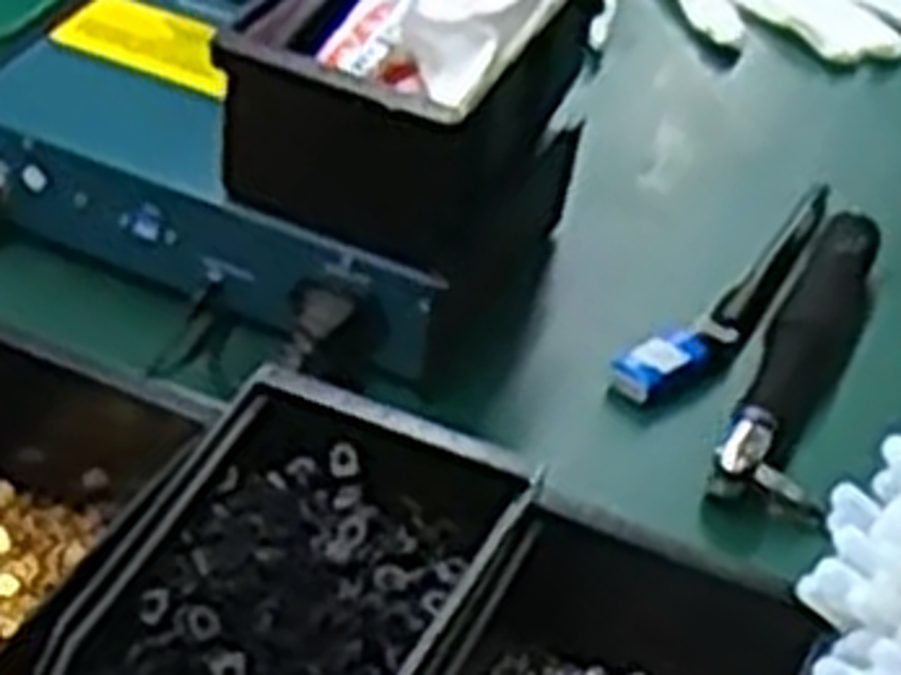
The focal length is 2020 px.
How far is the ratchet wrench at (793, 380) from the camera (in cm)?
83.6
